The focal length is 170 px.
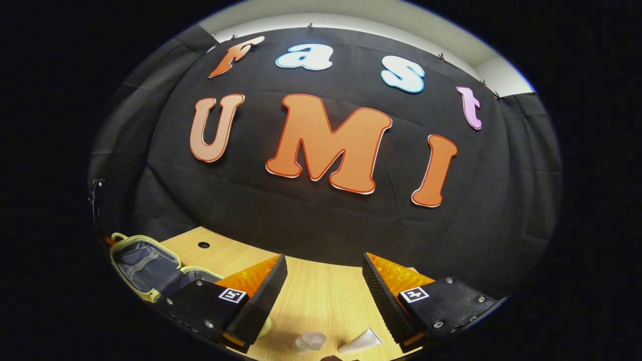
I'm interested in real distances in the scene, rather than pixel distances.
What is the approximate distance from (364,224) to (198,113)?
2.841 ft

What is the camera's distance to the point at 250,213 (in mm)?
548

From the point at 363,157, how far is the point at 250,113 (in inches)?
17.10

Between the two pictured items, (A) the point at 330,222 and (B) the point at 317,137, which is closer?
(B) the point at 317,137

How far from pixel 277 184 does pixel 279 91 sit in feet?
1.257

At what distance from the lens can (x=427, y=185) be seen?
0.500 meters

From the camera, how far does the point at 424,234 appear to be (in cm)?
53.9

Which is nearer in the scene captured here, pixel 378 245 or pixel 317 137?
pixel 317 137

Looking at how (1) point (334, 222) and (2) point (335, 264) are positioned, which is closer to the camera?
(1) point (334, 222)

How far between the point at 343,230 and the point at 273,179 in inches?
12.33

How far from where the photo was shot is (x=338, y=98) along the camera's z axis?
0.470 m

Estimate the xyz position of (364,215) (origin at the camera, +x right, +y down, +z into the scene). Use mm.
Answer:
(143, 118, 526)

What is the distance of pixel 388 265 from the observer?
0.109m

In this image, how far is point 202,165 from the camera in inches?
20.24

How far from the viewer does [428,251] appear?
55.7cm

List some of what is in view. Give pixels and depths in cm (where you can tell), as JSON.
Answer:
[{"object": "small clear jar", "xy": [310, 341]}, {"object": "white tube", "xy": [361, 341]}, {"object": "open suitcase", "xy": [145, 260]}, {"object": "wooden table", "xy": [321, 301], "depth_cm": 38.2}]

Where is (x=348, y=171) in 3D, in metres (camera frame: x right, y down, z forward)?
(0.080, -0.050, 0.493)

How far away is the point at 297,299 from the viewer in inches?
14.71
